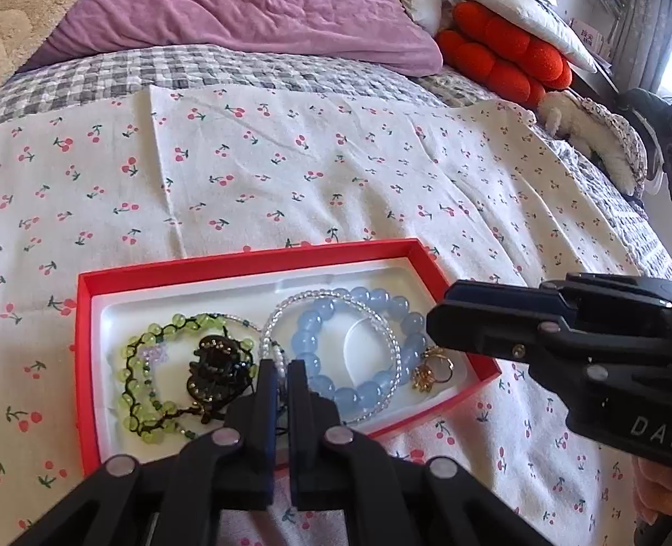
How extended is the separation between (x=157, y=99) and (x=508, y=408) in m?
0.35

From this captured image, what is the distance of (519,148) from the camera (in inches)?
17.31

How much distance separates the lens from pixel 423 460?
6.26 inches

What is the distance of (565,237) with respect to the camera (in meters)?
0.32

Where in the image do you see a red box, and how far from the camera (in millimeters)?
(241,262), 147 millimeters

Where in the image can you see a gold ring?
(430, 376)

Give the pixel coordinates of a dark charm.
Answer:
(213, 362)

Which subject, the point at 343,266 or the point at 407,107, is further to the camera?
the point at 407,107

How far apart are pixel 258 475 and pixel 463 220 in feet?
0.95

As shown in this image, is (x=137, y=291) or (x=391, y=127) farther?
(x=391, y=127)

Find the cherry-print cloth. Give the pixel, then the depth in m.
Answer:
[295, 171], 0.276 m

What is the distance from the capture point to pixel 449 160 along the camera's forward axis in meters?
0.37

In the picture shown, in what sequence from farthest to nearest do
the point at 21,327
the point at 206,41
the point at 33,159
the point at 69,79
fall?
the point at 206,41
the point at 69,79
the point at 33,159
the point at 21,327

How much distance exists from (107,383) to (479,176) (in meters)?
0.40

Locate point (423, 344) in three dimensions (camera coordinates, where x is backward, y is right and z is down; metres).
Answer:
(-0.164, 0.045, 0.035)

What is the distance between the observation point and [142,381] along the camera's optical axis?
0.11m

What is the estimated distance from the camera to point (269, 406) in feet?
0.29

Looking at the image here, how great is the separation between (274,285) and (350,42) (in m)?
0.54

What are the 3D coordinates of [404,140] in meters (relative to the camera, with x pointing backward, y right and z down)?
(-0.355, 0.080, -0.148)

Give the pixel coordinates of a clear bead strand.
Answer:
(290,304)

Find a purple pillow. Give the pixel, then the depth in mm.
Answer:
[241,6], 397 mm

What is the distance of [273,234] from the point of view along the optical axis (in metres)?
0.22

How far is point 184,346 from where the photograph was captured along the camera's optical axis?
0.412 ft
